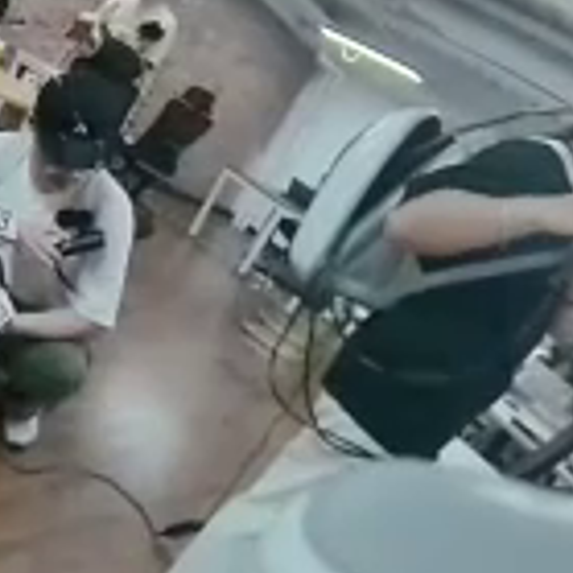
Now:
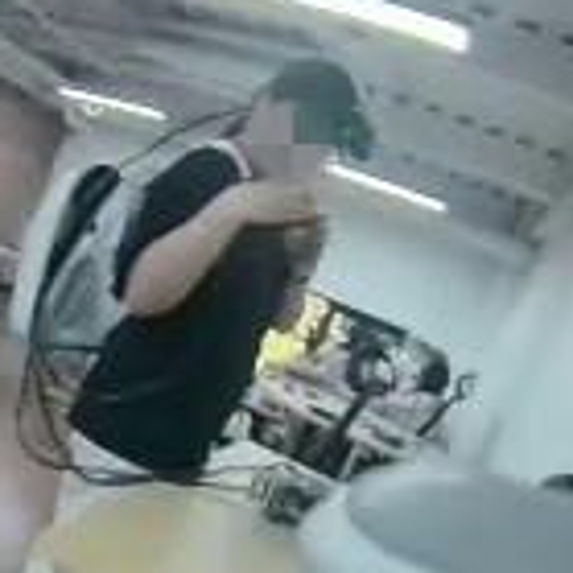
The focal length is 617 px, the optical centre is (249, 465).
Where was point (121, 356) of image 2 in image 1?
[402, 333]
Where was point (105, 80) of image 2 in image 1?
[369, 29]
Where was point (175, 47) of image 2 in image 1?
[450, 13]
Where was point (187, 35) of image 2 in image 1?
[467, 3]
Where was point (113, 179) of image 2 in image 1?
[430, 150]
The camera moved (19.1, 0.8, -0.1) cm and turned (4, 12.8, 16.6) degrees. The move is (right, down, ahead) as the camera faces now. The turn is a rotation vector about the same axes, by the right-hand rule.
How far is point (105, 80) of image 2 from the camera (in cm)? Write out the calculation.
Same point in image 1: (369, 29)
Lens distortion: too large to triangulate
Estimated depth ~ 488.8 cm
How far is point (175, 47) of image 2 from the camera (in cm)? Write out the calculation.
Same point in image 1: (450, 13)
Lens distortion: too large to triangulate
Estimated depth ~ 435.4 cm
